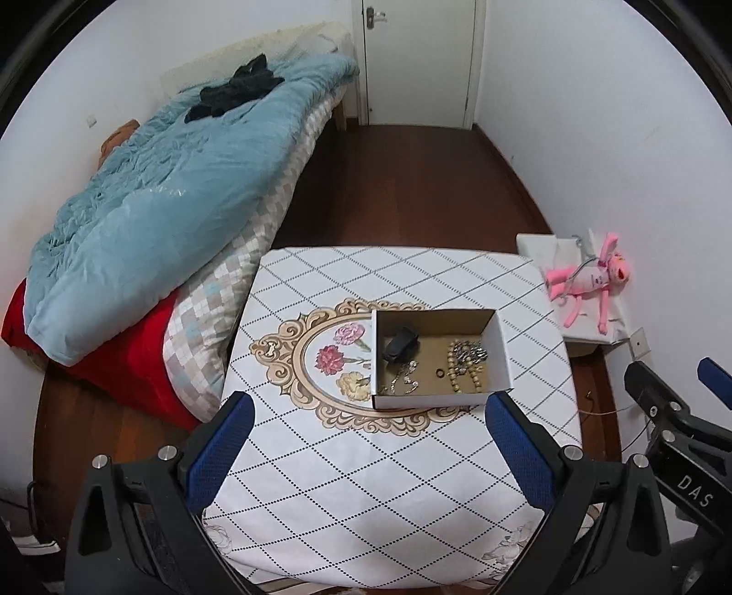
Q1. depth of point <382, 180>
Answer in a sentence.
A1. The distance from the camera to point <382, 180> is 55.2in.

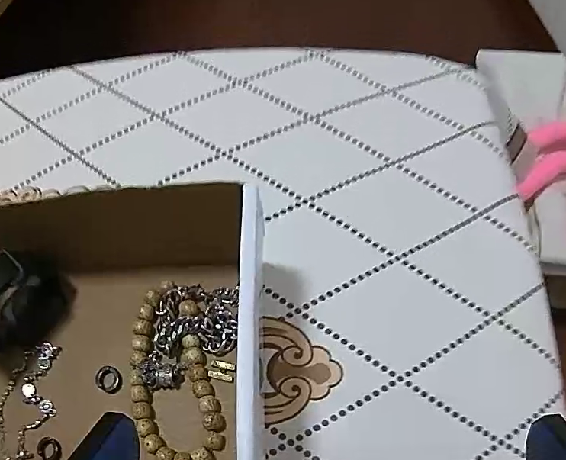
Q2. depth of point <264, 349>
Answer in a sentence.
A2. The distance from the camera to point <264, 349> is 9.0in.

